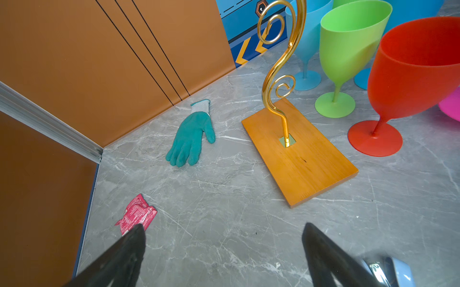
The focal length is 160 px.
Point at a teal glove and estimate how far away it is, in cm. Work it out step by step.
Position in the image: (186, 148)
Edges: (178, 167), (208, 114)
Size in pixels = √((208 − 178)² + (167 − 114)²) = 61 px
True size ≈ 16.5 cm
Depth = focal length × true size / size in pixels = 160 × 16.5 / 61 = 43.3 cm
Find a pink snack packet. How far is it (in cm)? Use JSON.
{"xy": [139, 213], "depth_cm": 36.2}
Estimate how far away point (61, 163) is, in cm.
48.9
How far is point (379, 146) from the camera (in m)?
0.28
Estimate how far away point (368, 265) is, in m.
0.20
